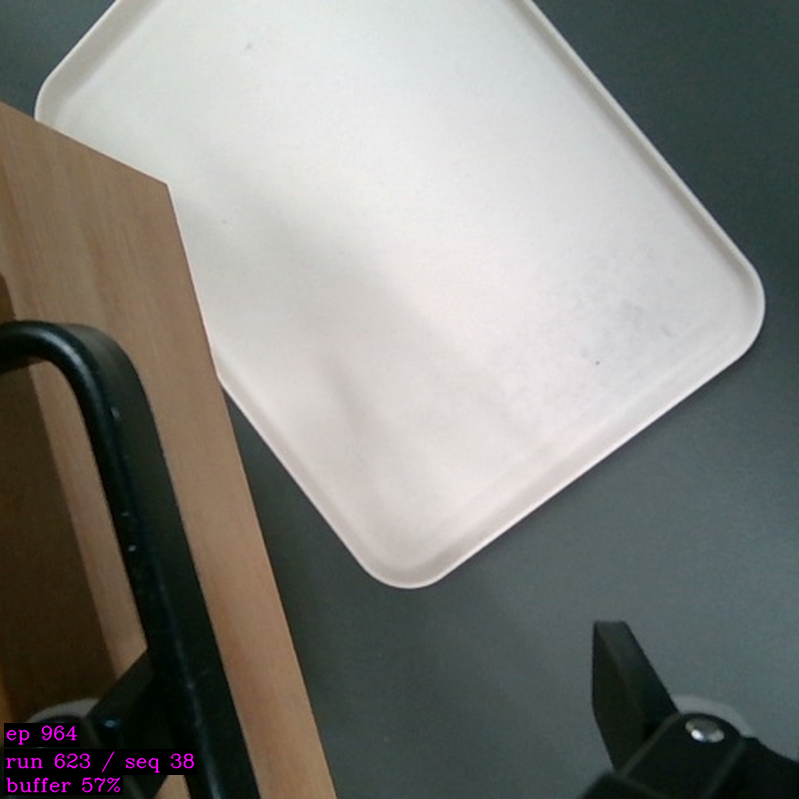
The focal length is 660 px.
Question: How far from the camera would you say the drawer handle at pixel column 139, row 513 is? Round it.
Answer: It's about 12 centimeters away.

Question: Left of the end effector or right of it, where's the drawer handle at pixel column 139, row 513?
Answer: Easy: left.

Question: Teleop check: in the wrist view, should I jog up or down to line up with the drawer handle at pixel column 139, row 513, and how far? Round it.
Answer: Shift 4 centimeters up to line up.

